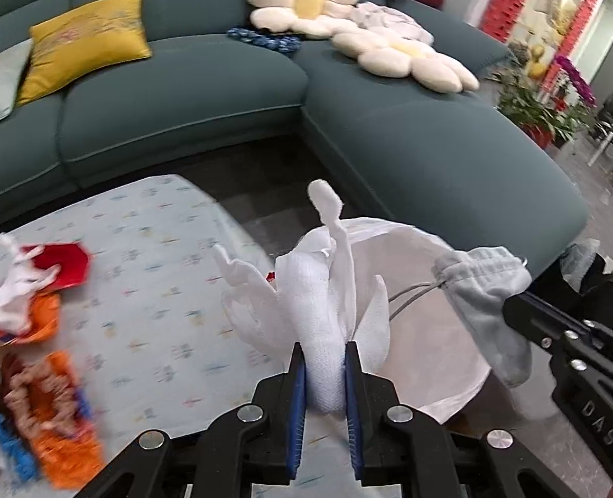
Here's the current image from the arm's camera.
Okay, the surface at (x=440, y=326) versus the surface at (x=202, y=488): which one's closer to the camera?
the surface at (x=202, y=488)
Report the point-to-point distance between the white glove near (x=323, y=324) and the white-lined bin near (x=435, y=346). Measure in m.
~0.365 metres
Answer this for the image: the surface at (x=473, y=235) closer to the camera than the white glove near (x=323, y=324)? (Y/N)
N
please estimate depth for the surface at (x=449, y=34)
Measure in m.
~1.136 metres
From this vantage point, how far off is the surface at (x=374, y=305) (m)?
~0.142 metres
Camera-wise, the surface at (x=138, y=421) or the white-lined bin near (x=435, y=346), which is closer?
the surface at (x=138, y=421)
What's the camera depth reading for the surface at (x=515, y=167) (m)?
~0.708 metres
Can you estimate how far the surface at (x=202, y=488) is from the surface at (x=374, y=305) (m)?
~0.109 metres
